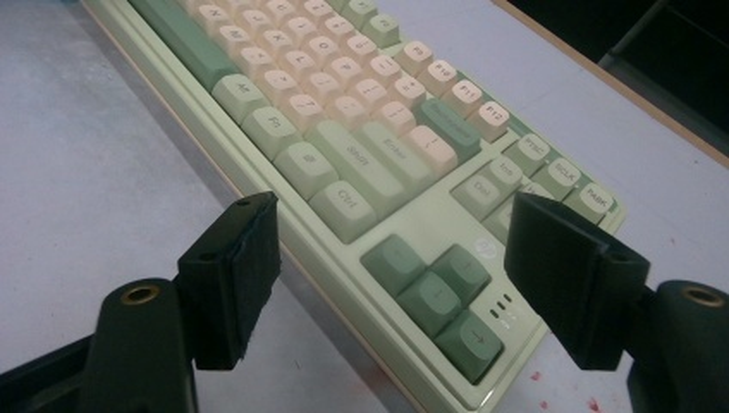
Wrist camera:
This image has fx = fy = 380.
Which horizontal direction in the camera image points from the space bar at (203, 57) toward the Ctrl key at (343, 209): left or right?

right

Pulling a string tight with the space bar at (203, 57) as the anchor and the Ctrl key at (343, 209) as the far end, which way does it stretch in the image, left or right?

right

